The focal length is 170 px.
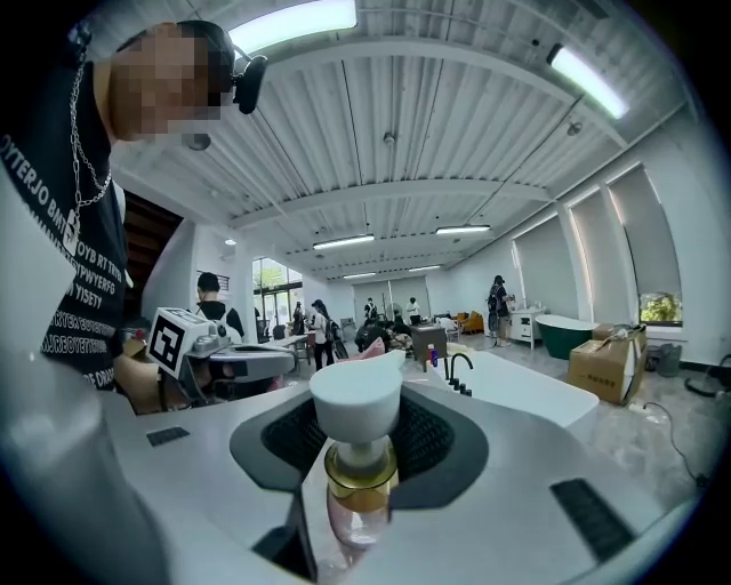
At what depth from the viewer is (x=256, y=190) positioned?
1.830 meters

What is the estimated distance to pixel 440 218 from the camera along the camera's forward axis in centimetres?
323.1

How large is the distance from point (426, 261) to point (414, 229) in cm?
186.6

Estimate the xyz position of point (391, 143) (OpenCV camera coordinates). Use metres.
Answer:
(0.297, -1.552, 1.391)

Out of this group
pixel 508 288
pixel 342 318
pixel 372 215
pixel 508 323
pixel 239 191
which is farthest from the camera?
pixel 342 318

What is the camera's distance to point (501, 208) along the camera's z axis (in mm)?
2750

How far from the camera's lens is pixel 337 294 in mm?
5823

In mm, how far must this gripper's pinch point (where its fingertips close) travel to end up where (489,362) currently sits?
2047

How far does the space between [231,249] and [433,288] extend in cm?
907.5

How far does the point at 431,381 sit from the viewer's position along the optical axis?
171.0 cm

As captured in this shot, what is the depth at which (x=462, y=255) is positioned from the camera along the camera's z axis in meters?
5.154

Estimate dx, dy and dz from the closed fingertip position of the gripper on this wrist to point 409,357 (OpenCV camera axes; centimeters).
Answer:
(115.5, 141.3, 383.6)

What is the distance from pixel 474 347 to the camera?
3709mm

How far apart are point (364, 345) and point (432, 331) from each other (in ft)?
5.653

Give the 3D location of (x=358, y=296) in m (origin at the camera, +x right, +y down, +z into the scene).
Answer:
(-0.133, 0.007, 5.912)

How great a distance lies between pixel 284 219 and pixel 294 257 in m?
1.732

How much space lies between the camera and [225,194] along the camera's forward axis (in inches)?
68.02

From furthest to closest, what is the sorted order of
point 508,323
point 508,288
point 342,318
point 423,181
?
point 342,318 → point 508,288 → point 508,323 → point 423,181

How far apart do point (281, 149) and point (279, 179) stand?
0.474 meters

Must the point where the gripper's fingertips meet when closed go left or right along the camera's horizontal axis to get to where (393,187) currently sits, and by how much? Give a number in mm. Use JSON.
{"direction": "right", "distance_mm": 435}

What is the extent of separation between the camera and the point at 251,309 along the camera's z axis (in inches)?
103.02

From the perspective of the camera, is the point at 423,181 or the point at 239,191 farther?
the point at 423,181

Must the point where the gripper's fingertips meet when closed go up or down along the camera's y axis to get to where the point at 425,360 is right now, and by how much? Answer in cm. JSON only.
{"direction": "down", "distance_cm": 113.4}

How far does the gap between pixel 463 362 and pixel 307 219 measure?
3.174 m

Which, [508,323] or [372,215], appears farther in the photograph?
[508,323]

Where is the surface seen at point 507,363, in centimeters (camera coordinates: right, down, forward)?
(142.7, 66.1, 132.1)
